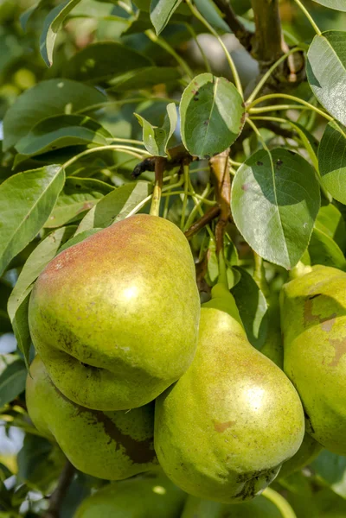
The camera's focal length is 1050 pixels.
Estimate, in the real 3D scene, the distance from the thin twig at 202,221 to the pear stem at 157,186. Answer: Best guess: 35 mm.
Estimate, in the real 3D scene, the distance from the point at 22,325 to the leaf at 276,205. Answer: Best guess: 133 mm.
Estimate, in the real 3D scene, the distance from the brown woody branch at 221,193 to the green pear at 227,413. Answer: Best guess: 137 mm.
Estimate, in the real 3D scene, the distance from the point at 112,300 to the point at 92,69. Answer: Best guess: 323 mm.
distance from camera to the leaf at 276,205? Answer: 501 mm.
